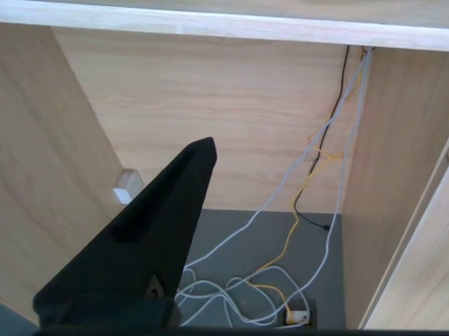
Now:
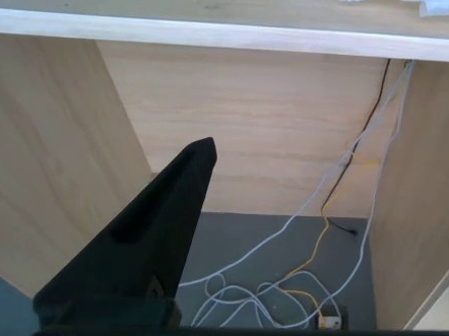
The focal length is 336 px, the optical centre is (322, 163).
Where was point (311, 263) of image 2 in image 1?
[282, 258]
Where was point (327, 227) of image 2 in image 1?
[297, 223]
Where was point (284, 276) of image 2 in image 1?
[255, 271]
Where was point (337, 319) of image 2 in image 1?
[306, 313]
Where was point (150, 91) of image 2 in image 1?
[113, 86]
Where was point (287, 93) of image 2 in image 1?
[250, 87]
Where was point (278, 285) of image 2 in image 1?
[248, 280]
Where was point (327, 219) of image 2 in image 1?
[297, 215]
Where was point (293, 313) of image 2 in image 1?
[261, 307]
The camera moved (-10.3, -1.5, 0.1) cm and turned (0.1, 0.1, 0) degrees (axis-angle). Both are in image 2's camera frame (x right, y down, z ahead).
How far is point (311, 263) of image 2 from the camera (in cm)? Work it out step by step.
Match in image 1: (282, 258)
Lens distortion: small
Corrected for the turn = (282, 258) rotated by (-0.1, -0.1, 0) degrees = (281, 259)
Parallax in x = 281 - 311 = -30 px
Pixels from centre = 281 - 322 = -41 px
Depth = (focal length * move right - pixels from centre * move ahead) / parallax = (336 * (-10.3) - (-41) * 0.1) / (-30) = (-3460.8 - (-4.1)) / (-30) = -3456.7 / (-30) = 115.2 cm
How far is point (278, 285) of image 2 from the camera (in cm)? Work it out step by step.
Match in image 1: (248, 280)
Lens distortion: small
Corrected for the turn = (248, 280) rotated by (-0.1, -0.1, 0) degrees = (247, 281)
Parallax in x = 247 - 278 = -31 px
Pixels from centre = 247 - 322 = -75 px
Depth = (focal length * move right - pixels from centre * move ahead) / parallax = (336 * (-10.3) - (-75) * 0.1) / (-31) = (-3460.8 - (-7.5)) / (-31) = -3453.3 / (-31) = 111.4 cm
